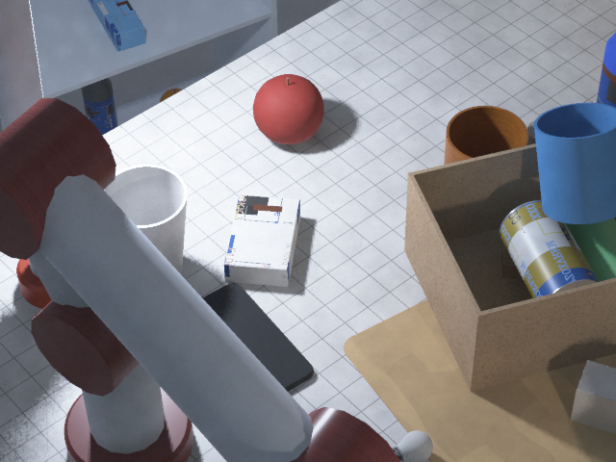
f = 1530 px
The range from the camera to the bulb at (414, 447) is 4.8 feet.
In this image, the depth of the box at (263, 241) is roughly 5.4 feet.
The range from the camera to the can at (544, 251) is 5.1 feet.
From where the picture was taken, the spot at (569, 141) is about 4.9 feet away.
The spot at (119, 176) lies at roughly 5.3 feet from the camera.
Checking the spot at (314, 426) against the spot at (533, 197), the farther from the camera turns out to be the spot at (533, 197).
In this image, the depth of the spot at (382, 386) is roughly 5.1 feet.
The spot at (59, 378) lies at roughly 5.1 feet from the camera.
